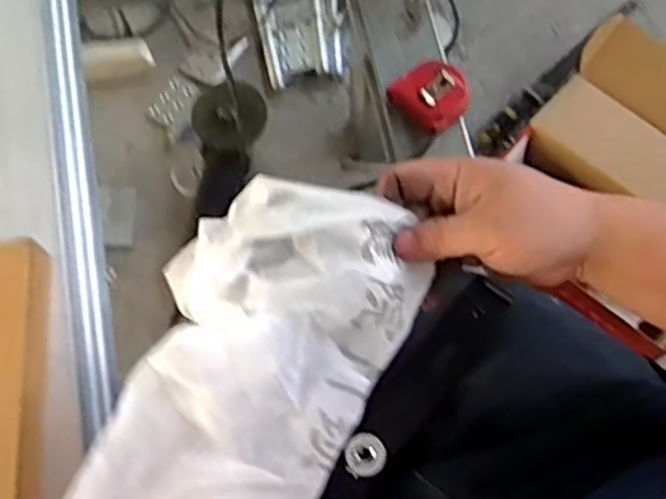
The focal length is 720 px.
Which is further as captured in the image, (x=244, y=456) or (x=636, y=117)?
(x=636, y=117)

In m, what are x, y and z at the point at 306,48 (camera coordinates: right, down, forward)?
(-0.042, -0.320, 1.165)

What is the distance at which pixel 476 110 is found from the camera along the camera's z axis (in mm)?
1130

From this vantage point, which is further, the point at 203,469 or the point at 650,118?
the point at 650,118

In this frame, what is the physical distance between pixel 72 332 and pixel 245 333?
199mm

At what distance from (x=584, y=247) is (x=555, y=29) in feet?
2.98

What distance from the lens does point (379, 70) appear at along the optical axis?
78.4 cm

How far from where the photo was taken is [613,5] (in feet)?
4.10

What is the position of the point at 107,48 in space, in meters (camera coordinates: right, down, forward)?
(-0.343, -0.305, 1.116)

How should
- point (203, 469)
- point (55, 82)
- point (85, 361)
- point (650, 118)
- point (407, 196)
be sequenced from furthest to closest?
point (650, 118) → point (55, 82) → point (85, 361) → point (407, 196) → point (203, 469)

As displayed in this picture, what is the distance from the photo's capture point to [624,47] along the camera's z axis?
105.1 centimetres

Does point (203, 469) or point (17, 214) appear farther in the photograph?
point (17, 214)

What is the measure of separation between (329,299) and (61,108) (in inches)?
13.02

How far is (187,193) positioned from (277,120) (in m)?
0.18

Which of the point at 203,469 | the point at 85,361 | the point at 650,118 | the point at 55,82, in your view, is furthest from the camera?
the point at 650,118

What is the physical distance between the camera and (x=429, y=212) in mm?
437

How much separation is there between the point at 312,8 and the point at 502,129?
0.36 metres

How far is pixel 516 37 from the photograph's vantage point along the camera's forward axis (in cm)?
119.6

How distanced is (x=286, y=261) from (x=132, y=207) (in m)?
0.74

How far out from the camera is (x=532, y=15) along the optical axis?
3.928ft

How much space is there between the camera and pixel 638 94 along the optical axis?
1.07 m

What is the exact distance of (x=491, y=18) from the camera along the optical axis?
1.19 m

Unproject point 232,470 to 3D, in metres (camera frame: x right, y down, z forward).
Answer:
(-0.053, 0.118, 0.377)
